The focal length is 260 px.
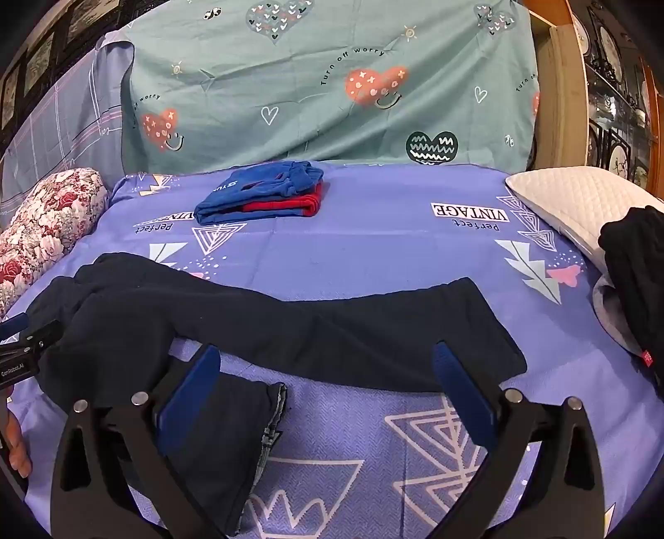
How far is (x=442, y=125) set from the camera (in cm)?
55.1

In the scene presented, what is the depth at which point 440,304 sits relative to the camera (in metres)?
0.239

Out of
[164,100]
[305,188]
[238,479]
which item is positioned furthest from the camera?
[164,100]

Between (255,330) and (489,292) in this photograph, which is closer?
(255,330)

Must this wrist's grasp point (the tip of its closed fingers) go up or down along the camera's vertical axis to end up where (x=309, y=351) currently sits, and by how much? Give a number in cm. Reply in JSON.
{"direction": "down", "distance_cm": 2.6}

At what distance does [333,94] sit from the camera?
0.504 m

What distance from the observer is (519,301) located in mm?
254

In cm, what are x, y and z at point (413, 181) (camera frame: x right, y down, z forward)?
(17.9, -19.0, 49.7)

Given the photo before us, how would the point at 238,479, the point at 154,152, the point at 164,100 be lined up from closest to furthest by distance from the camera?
the point at 238,479 → the point at 164,100 → the point at 154,152

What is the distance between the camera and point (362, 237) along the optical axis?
1.222 feet

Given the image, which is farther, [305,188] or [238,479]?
[305,188]

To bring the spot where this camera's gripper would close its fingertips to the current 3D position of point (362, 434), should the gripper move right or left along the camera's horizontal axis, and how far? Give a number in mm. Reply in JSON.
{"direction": "right", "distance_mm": 22}

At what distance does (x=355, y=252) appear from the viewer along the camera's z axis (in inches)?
13.60

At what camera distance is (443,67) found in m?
0.449

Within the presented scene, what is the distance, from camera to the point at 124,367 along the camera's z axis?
0.166 metres

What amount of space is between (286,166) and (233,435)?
46.0 cm

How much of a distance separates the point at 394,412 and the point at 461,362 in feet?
0.359

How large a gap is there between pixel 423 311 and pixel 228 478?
0.716 ft

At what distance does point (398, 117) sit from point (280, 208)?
393 millimetres

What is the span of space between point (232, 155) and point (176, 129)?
194 mm

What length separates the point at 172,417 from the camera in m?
0.061

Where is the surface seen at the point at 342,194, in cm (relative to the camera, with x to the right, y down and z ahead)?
(2.5, -14.7, 47.2)

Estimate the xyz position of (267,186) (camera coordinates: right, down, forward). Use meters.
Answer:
(-0.104, -0.146, 0.413)

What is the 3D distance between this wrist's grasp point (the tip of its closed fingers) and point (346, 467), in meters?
0.094

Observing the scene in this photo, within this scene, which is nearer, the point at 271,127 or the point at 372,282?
the point at 372,282

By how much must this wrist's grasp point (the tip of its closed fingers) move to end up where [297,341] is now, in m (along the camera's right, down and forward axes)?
(-0.026, 0.020, 0.071)

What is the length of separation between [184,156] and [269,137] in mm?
271
